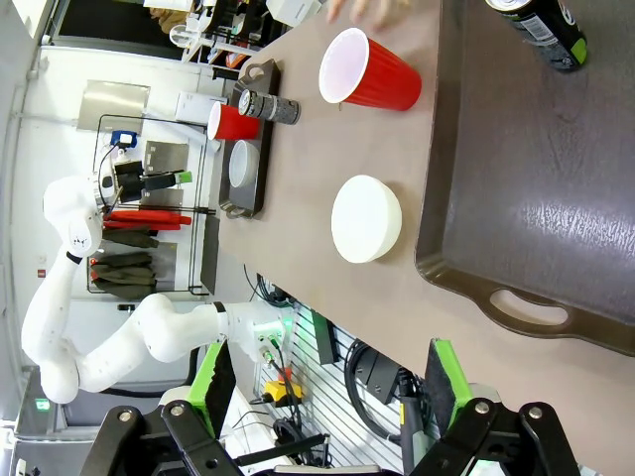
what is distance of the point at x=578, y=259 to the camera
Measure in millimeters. Maybe 260mm.
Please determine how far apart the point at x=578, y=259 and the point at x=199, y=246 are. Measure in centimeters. About 451.5cm apart.
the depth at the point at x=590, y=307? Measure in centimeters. Looks like 24.8cm.
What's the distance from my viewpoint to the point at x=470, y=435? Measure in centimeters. Maybe 8.0cm.
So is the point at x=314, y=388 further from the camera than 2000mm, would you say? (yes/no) no
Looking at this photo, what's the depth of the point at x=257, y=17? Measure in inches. I'd estimate 152.4in.
